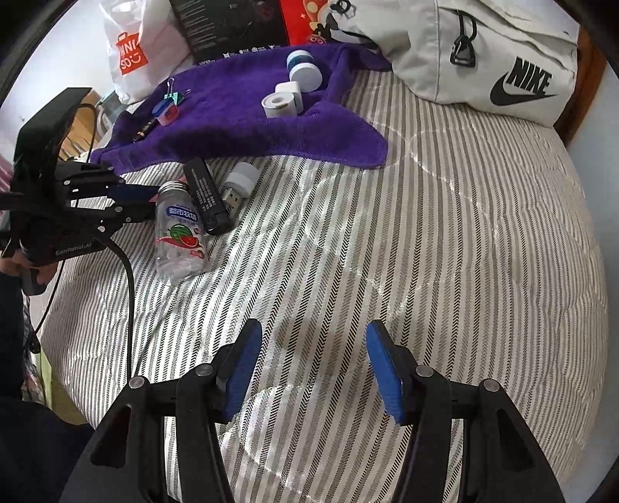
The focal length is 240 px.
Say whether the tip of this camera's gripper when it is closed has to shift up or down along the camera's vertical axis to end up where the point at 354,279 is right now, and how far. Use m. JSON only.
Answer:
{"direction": "up", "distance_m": 0.027}

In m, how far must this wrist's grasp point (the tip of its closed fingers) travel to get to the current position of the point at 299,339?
0.015

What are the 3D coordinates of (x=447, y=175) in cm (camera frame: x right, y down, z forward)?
(10.9, -7.2, 16.5)

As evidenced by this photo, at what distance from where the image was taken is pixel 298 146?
174 millimetres

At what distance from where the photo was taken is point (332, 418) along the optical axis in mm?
117

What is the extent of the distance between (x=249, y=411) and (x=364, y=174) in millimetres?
186

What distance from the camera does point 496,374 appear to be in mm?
109

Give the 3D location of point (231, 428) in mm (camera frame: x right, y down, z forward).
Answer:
(-54, 107, 121)

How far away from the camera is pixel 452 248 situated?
0.144 metres

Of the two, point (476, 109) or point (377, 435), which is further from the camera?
point (476, 109)

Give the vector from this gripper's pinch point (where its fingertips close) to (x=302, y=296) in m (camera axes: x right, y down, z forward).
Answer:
(-0.008, -0.016, 0.016)

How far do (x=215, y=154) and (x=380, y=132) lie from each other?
157mm

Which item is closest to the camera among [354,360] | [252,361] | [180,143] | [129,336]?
[252,361]

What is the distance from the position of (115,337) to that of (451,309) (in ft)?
0.881

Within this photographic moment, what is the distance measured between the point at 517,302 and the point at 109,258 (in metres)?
0.370

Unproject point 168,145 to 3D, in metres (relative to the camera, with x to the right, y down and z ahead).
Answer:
(-0.149, -0.121, 0.189)

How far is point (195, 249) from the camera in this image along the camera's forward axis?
15.2 cm

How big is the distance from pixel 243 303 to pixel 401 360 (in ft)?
0.342

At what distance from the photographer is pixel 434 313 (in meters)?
0.131

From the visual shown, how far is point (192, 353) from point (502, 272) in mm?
226

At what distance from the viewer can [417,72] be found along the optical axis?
0.583 feet

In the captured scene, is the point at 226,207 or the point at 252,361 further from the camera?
the point at 226,207

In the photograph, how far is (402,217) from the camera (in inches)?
6.15

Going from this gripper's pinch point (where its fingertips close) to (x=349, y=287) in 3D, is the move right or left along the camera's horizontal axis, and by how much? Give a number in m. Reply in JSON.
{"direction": "right", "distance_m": 0.020}

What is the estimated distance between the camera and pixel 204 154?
0.199 metres

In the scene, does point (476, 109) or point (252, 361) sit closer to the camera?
point (252, 361)

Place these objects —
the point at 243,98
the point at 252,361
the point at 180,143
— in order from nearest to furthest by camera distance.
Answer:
the point at 252,361 < the point at 180,143 < the point at 243,98
